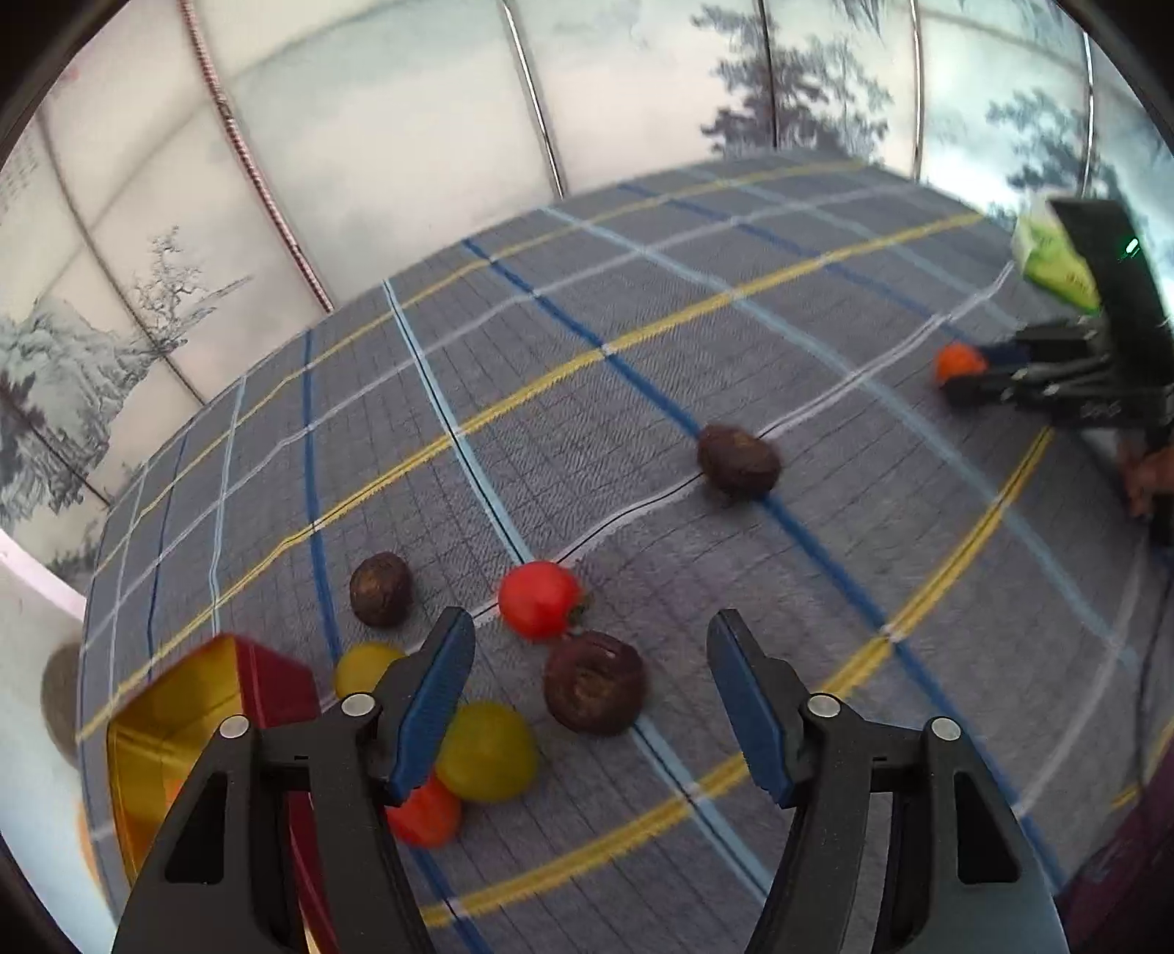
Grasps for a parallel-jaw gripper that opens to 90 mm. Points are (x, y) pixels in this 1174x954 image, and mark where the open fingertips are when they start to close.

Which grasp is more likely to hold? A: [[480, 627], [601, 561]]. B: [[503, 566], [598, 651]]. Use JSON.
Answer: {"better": "A", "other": "blocked"}

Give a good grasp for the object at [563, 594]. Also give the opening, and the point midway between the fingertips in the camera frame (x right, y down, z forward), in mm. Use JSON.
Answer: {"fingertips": [[496, 651], [599, 570]], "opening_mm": 53, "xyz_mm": [-16, 45, 175]}

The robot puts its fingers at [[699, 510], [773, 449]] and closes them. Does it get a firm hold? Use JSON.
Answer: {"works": true}

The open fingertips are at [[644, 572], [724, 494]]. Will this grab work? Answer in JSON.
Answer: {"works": false, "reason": "finger_hits_object"}

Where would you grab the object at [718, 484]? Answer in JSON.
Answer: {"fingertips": [[674, 470], [801, 484]]}

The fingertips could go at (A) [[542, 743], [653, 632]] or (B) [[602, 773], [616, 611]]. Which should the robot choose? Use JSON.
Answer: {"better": "B", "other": "blocked"}

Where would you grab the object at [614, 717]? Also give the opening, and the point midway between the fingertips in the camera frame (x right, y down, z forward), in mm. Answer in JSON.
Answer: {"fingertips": [[536, 671], [668, 700]], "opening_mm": 51, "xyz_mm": [4, 69, 154]}

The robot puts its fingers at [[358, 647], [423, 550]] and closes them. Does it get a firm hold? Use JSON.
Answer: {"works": true}

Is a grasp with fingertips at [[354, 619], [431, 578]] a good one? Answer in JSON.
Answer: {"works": true}

